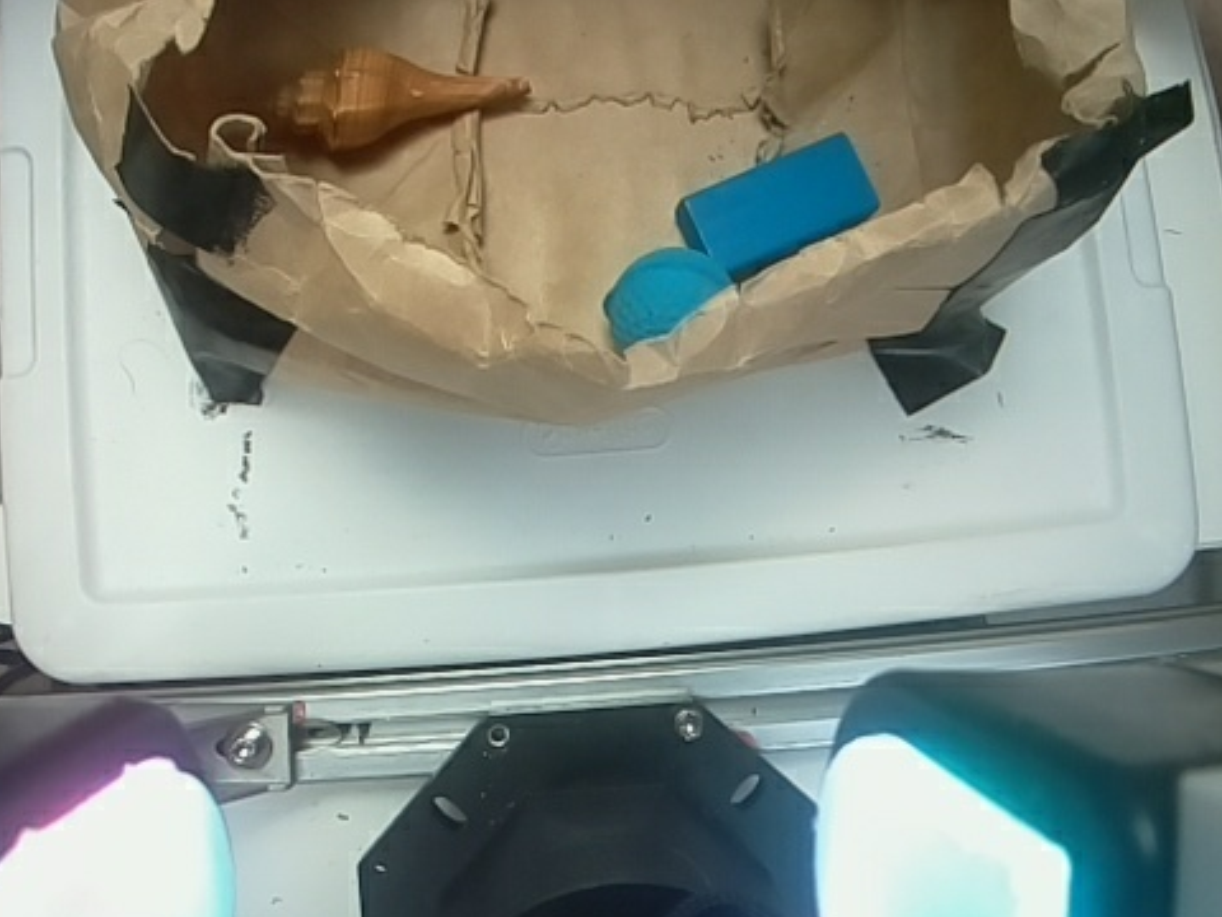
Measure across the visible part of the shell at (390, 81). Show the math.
Physical span ≈ 2.5 cm
Edges: (381, 51), (405, 129)
Span in the image = √((405 − 381)² + (129 − 51)²) = 82 px
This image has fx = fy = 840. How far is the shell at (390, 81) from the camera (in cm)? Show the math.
Distance = focal length × physical span ÷ span in the image = 840 × 2.5 ÷ 82 = 25.6 cm
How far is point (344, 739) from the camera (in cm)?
28.2
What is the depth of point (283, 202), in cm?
16.1
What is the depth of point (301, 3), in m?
0.292
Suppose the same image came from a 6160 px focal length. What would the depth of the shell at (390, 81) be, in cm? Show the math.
Distance = focal length × physical span ÷ span in the image = 6160 × 2.5 ÷ 82 = 187.8 cm
